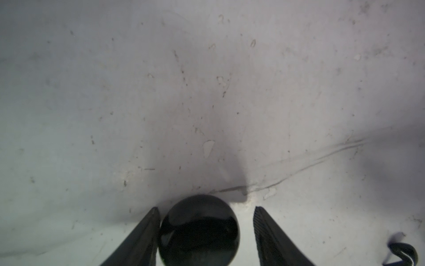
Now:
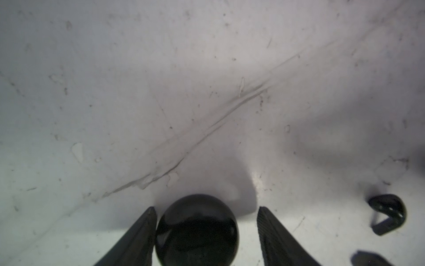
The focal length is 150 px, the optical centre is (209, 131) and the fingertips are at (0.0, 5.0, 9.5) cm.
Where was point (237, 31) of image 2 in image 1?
[364, 96]
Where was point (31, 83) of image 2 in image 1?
[199, 77]
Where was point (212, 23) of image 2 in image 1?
[351, 84]
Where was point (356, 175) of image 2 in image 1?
[388, 224]
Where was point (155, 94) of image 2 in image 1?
[290, 121]
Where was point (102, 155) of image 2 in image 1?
[226, 157]
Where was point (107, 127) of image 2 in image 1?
[242, 135]
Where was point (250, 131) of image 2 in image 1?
[340, 171]
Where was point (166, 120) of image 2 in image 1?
[288, 144]
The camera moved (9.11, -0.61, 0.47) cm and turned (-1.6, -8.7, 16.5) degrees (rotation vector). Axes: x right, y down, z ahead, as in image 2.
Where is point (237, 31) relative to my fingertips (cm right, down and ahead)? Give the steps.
Same point in image 1: (364, 96)
Lens distortion: small
With the camera's turn undone = (364, 96) rotated by (1.6, 8.7, -16.5) degrees = (400, 29)
Parallax in x = 400 − 237 = 163 px
Pixels from centre = 400 − 209 = 191 px
Depth = (focal length × move right − pixels from centre × move ahead) ÷ parallax = (150 × 9.11 − 191 × 0.47) ÷ 163 = (1366.5 − 89.77) ÷ 163 = 1276.73 ÷ 163 = 7.8 cm
Right of the camera ≈ 1.5 cm
Down from the camera ≈ -4.9 cm
Offset = (right, down, depth) − fingertips = (1.5, -4.9, 7.8) − (0.0, 5.0, 9.5) = (1.5, -9.9, -1.7) cm
Between the fingers? no
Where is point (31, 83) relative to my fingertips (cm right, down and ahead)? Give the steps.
Same point in image 1: (199, 77)
Lens distortion: small
With the camera's turn undone = (199, 77) rotated by (1.6, 8.7, -16.5) degrees = (206, 74)
Parallax in x = 206 − 31 = 175 px
Pixels from centre = 206 − 209 = -3 px
Depth = (focal length × move right − pixels from centre × move ahead) ÷ parallax = (150 × 9.11 − (-3) × 0.47) ÷ 175 = (1366.5 − (-1.41)) ÷ 175 = 1367.91 ÷ 175 = 7.8 cm
Right of the camera = (x − centre x) × depth ÷ focal length = (31 − 209) × 7.8 ÷ 150 = -9.3 cm
Down from the camera = (y − centre y) × depth ÷ focal length = (83 − 131) × 7.8 ÷ 150 = -2.5 cm
Offset = (right, down, depth) − fingertips = (-9.3, -2.5, 7.8) − (0.0, 5.0, 9.5) = (-9.3, -7.5, -1.7) cm
Between the fingers? no
